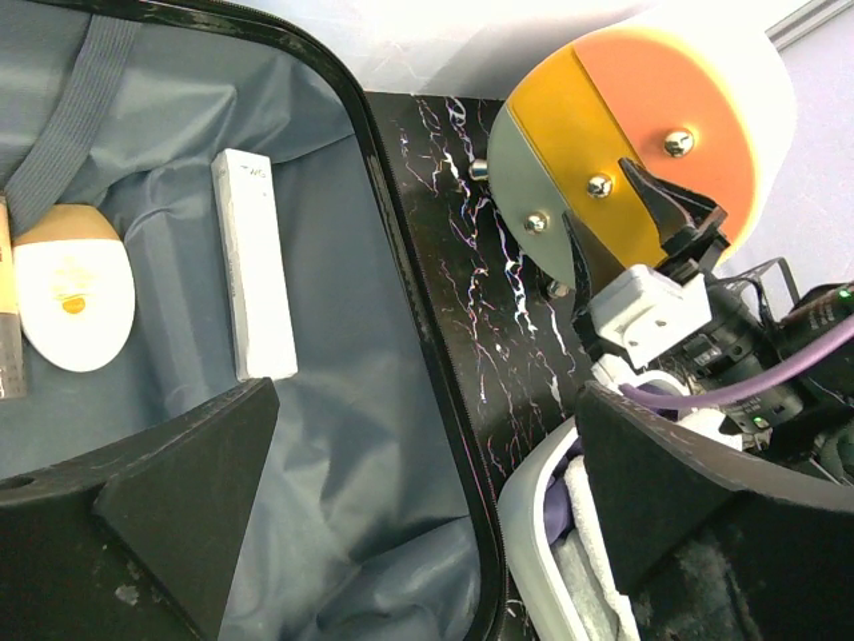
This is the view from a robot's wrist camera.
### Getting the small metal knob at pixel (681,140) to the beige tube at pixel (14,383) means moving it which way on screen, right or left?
left

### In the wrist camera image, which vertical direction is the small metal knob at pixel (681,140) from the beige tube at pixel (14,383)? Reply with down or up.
up

